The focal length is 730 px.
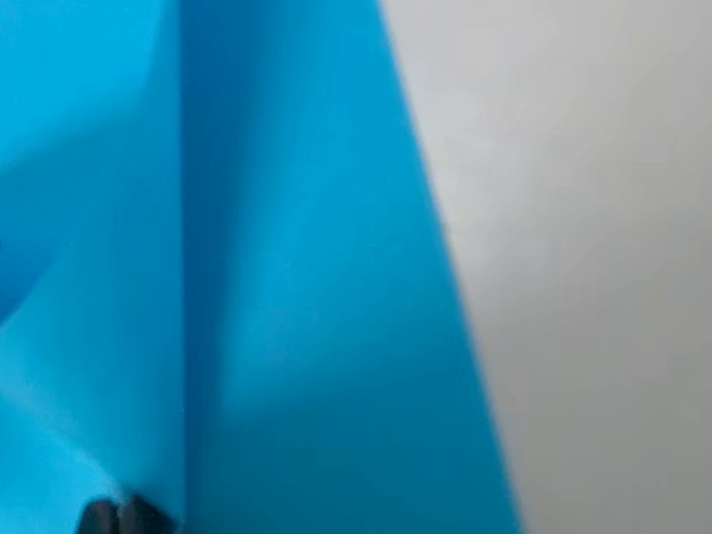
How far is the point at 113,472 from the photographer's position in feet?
0.31

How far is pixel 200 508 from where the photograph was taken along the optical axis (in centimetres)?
9.0

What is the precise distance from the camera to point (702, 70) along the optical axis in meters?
0.05

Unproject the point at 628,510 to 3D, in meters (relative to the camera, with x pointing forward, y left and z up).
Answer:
(0.064, -0.017, -0.015)

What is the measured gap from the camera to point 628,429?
6.1 cm

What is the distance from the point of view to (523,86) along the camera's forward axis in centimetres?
5.2

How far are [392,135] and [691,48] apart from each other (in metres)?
0.02

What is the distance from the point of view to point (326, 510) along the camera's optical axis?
3.11 inches

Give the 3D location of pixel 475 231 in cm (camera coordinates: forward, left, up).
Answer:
(5.9, -0.8, 0.3)

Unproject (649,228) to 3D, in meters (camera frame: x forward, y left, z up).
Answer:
(0.053, -0.017, 0.003)

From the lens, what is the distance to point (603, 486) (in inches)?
2.52

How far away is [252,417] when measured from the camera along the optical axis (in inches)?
3.08

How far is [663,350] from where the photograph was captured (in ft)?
0.19
